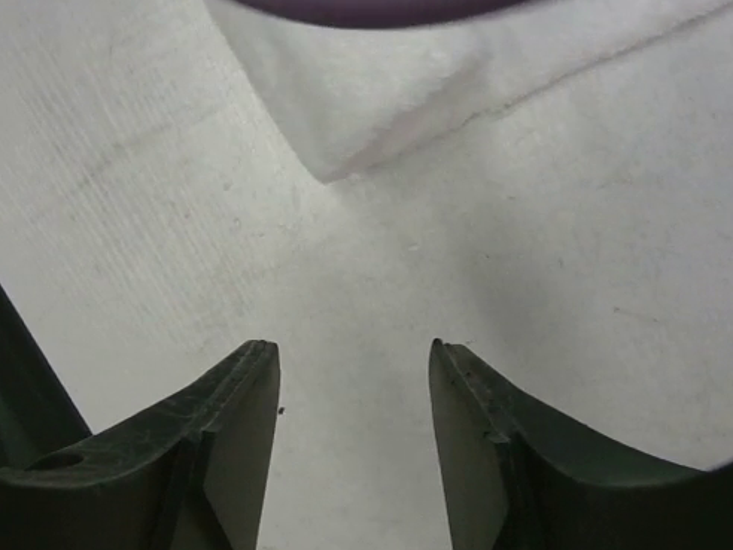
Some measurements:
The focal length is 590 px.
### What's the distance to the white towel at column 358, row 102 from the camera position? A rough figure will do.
0.20 m

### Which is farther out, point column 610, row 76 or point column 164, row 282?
point column 164, row 282

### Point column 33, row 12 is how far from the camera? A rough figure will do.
0.28 m

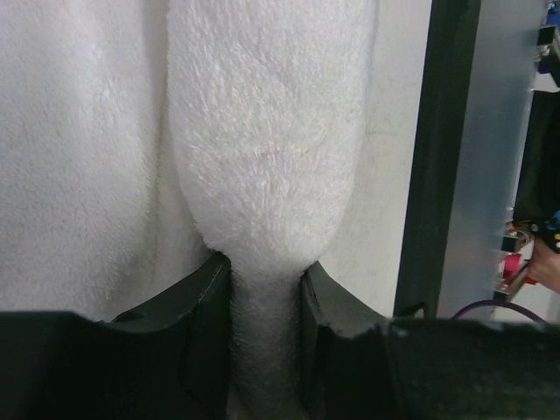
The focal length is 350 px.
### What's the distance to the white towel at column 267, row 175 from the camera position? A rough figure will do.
0.12 m

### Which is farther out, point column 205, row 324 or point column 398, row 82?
point column 398, row 82

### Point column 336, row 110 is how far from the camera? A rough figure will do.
0.13 m

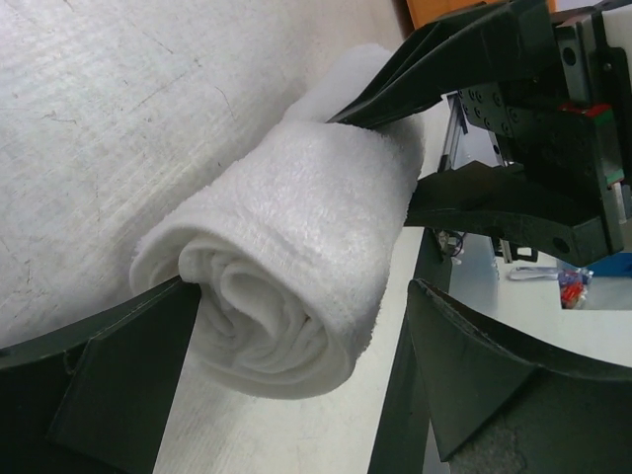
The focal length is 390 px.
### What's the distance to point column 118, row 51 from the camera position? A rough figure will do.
0.16 m

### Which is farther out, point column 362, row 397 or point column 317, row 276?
point column 362, row 397

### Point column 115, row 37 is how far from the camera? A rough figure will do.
0.16 m

